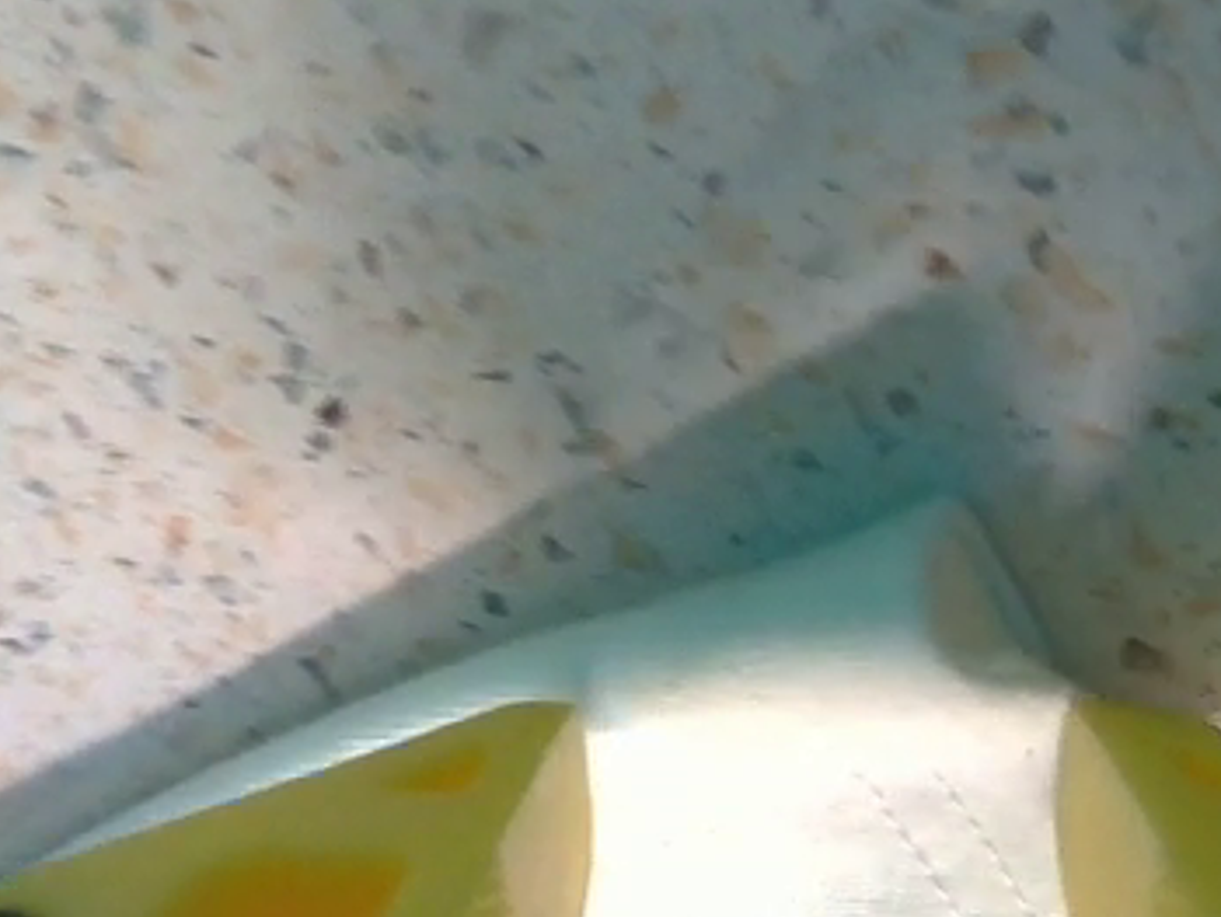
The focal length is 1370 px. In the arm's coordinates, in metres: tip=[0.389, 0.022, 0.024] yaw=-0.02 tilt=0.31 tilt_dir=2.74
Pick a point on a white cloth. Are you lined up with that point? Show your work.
White cloth: at (825, 894)
Where the gripper would land: (845, 717)
Offset right in the image ≈ -0.002 m
Offset up in the image ≈ -0.017 m
Image right, in the arm's axes = (cos(yaw), sin(yaw)) = (cos(-0.02), sin(-0.02)) = (1.000, -0.020)
Image up, in the arm's axes = (-sin(yaw), cos(yaw)) = (0.020, 1.000)
Move = offset right × image right + offset up × image up = -0.002 × (1.000, -0.020) + (-0.017) × (0.020, 1.000) = (-0.002, -0.017) m
Goal = tip + move = (0.389, 0.022) + (-0.002, -0.017) = (0.387, 0.005) m
Length of the move = √((-0.002)² + (-0.017)²) = 0.017 m
Lined up (within 0.02 m)? 0.017 < 0.02, so yes
